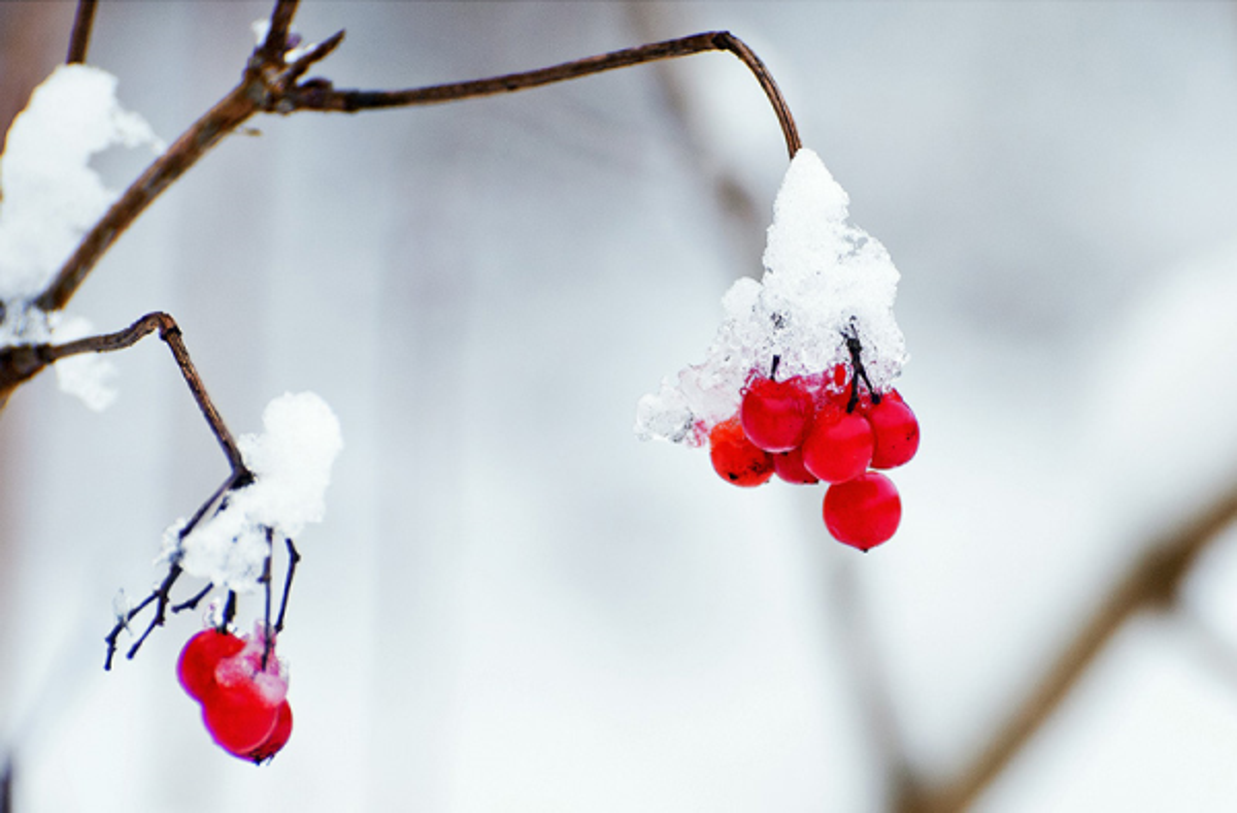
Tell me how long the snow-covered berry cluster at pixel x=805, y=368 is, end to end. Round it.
Roughly 4 centimeters
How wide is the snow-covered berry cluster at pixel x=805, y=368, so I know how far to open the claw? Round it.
Roughly 3 centimeters
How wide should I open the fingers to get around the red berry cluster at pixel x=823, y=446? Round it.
Roughly 2 centimeters
